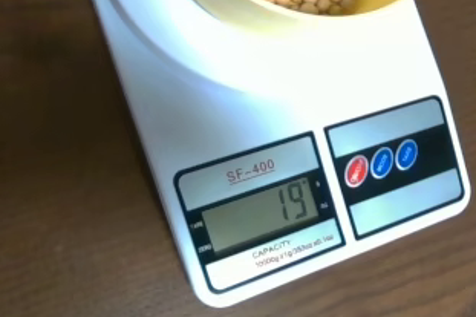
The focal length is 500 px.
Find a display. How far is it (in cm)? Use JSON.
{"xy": [274, 209], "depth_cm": 22.3}
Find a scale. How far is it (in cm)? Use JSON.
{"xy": [297, 129], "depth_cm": 22.6}
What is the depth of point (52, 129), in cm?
21.7
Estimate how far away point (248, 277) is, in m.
0.220
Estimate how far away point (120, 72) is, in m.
0.208
